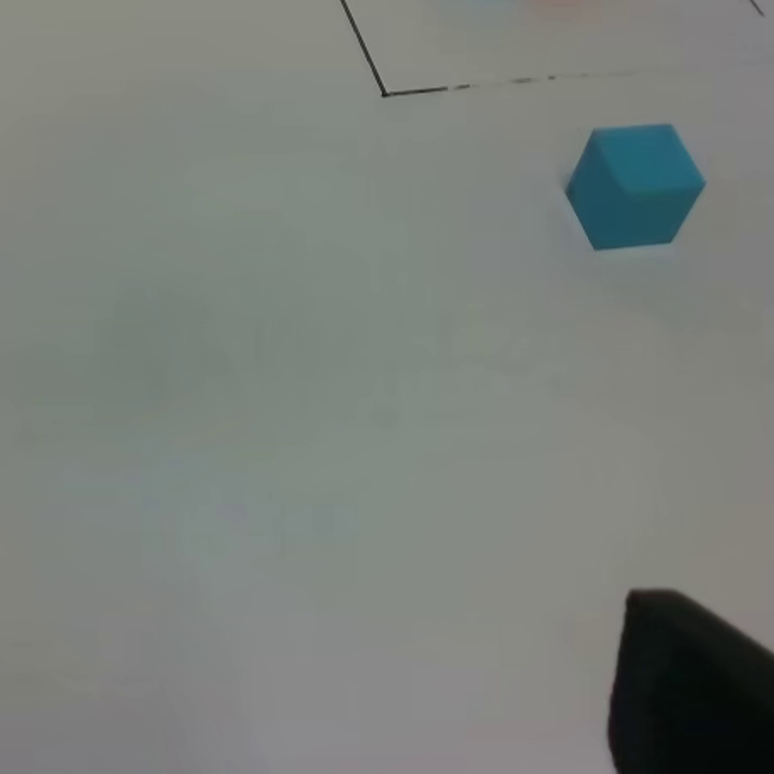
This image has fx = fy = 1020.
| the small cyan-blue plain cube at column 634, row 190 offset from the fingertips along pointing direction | 335 mm |
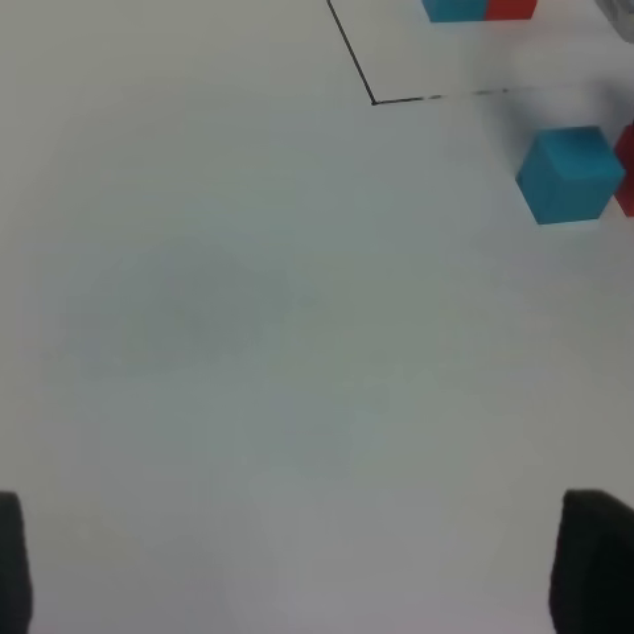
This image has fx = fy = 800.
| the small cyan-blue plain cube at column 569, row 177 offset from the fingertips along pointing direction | 334 mm |
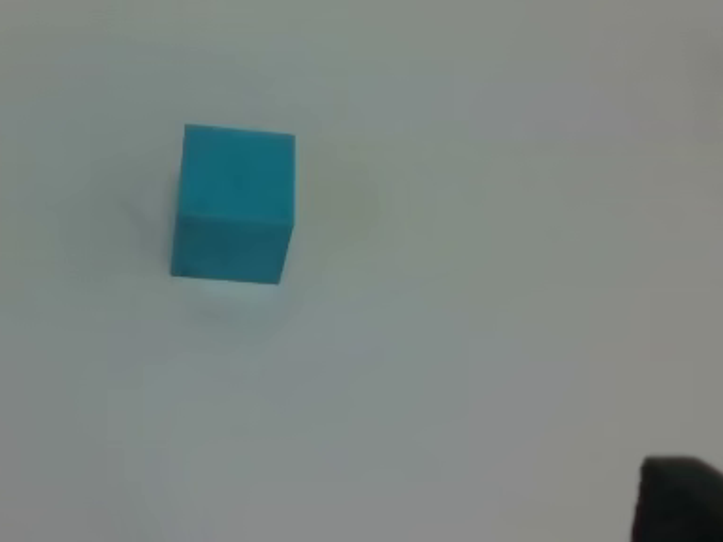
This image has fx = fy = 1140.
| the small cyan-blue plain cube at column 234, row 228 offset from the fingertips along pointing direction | 232 mm |
